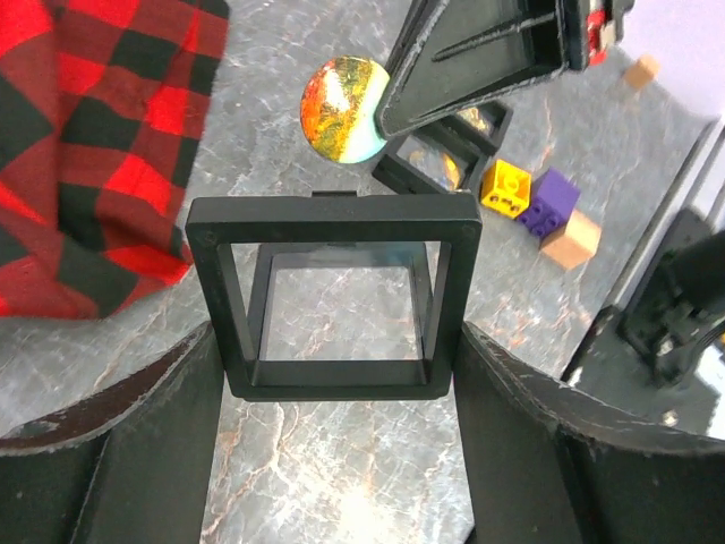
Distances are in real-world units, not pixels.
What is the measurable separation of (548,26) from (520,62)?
0.017 m

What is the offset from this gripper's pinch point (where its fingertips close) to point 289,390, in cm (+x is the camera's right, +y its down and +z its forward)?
(-1.7, 1.8, 0.3)

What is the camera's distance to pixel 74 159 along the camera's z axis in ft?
0.849

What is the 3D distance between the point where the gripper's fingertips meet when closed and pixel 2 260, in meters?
0.133

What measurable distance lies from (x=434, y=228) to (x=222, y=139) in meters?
0.255

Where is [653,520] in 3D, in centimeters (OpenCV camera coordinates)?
(3.3, 2.8, 5.5)

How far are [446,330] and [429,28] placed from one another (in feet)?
0.408

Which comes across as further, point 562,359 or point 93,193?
point 562,359

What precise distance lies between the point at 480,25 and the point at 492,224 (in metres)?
0.207

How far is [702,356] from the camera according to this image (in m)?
0.409

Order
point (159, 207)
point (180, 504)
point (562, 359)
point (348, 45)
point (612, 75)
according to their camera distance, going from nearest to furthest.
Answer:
point (180, 504), point (159, 207), point (562, 359), point (348, 45), point (612, 75)

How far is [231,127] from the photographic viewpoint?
1.100 ft

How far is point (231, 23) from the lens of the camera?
14.80 inches

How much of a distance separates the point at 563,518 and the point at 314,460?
0.694 feet

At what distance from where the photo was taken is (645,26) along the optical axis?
58.7 cm

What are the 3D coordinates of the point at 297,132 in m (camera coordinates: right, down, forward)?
(-0.048, -0.102, 0.355)

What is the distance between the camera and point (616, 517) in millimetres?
58

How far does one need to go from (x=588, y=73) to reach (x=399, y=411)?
1.490ft

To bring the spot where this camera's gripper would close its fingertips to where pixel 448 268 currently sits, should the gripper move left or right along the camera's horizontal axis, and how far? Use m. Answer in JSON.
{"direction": "right", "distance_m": 0.027}

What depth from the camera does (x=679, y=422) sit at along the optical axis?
371 mm

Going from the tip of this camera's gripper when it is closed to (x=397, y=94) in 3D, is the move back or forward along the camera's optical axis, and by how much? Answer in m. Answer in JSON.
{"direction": "forward", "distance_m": 0.053}

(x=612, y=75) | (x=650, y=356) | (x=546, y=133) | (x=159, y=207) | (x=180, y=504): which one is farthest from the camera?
(x=612, y=75)

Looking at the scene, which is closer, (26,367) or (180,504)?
(180,504)

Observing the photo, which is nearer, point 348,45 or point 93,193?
point 93,193

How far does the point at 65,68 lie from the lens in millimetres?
301

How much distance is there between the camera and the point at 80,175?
250 millimetres

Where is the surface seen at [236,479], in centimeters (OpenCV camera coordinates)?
(-6.4, 10.6, 24.5)
